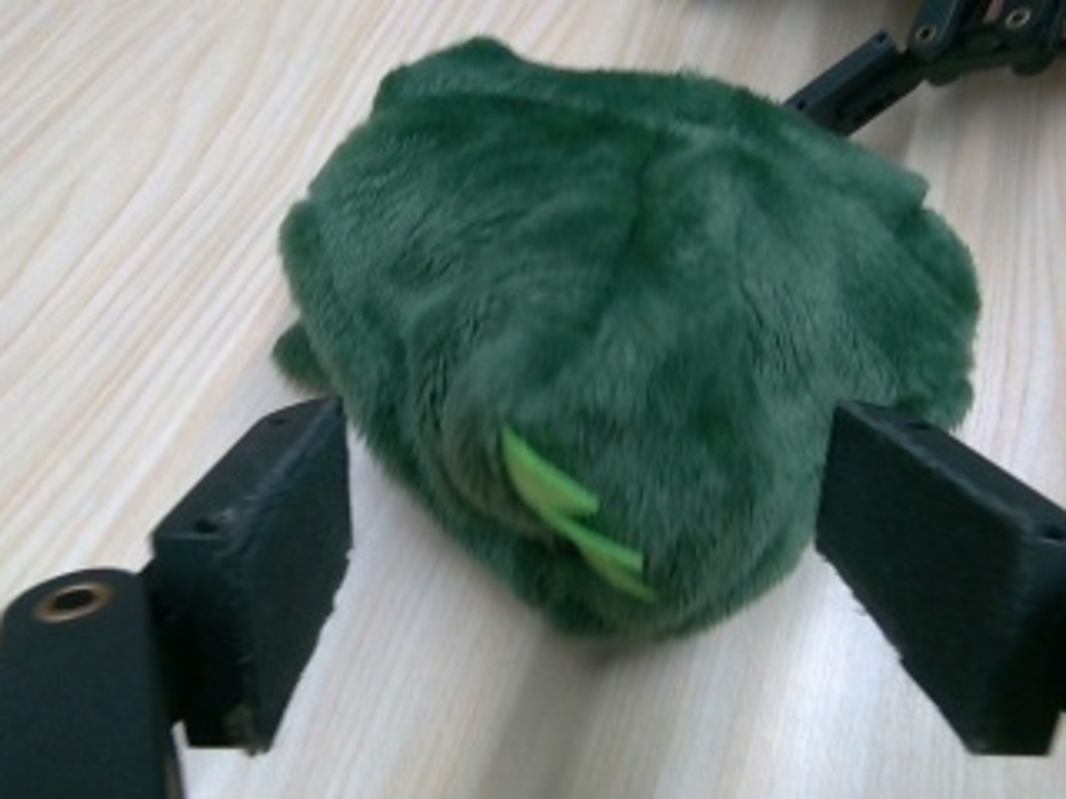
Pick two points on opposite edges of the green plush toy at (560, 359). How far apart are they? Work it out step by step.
Actual size ≈ 12.3 cm
Endpoints: (421, 499), (800, 120)
Size in pixels = sqrt((800 - 421)^2 + (499 - 120)^2) = 536 px
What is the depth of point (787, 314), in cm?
14.1
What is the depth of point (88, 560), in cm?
17.6
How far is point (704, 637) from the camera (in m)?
0.167
